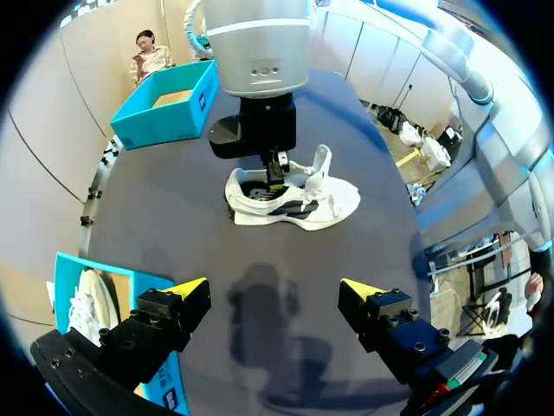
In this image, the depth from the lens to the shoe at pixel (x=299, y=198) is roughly 32 cm.
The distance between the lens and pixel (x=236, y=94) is 15 cm.
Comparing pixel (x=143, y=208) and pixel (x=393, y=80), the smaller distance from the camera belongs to pixel (x=143, y=208).
